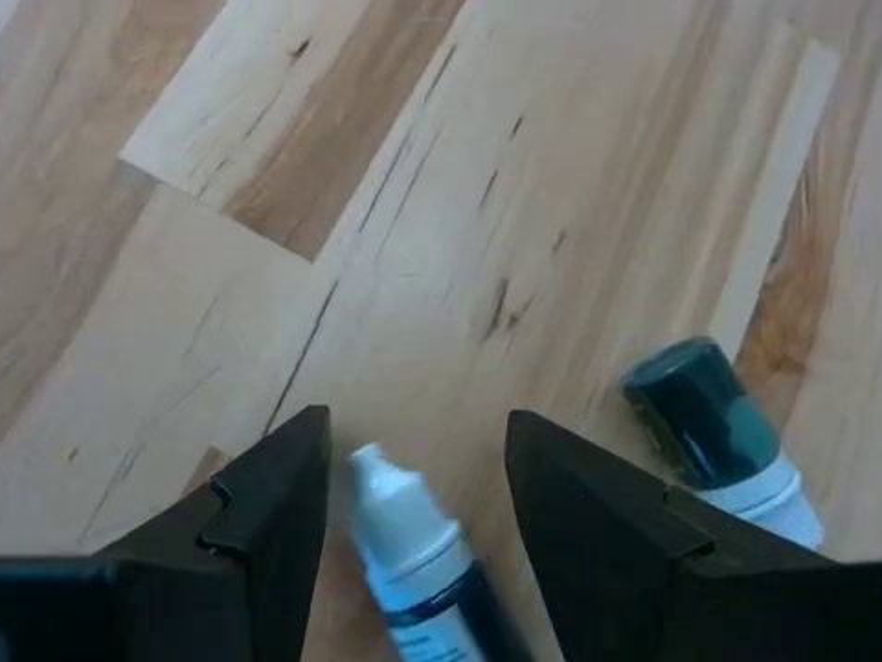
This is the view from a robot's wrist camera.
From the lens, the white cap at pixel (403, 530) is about 9.9 centimeters away.
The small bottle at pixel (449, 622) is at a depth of 9.6 centimeters.
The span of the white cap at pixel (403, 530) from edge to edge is 1.6 centimeters.
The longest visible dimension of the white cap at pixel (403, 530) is 2.3 centimeters.
